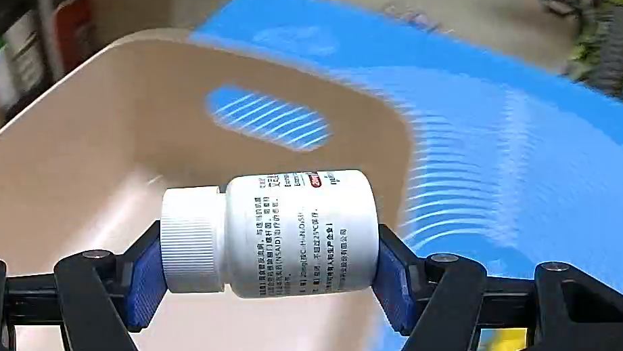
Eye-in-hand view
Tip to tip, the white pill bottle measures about 5.3cm.
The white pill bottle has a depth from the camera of 11.7cm.
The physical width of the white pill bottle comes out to 3.1cm.
